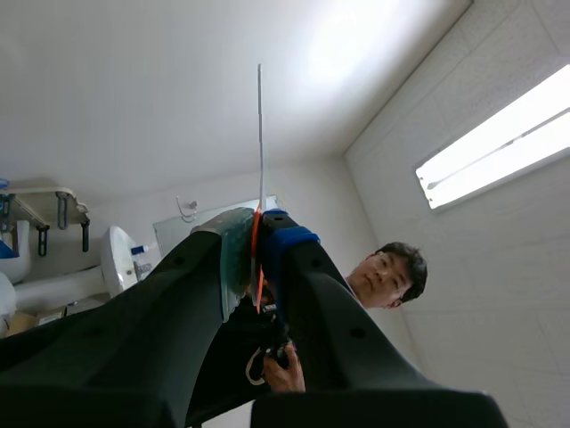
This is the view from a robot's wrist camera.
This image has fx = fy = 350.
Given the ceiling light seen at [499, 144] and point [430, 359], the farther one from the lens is point [430, 359].
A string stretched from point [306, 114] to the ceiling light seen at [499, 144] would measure 3 ft.
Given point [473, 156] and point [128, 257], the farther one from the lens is point [128, 257].
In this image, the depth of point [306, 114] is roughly 7 ft.
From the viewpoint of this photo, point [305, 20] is 4 ft away.
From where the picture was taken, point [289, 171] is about 9 ft away.
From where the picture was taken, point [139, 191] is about 8 ft away.
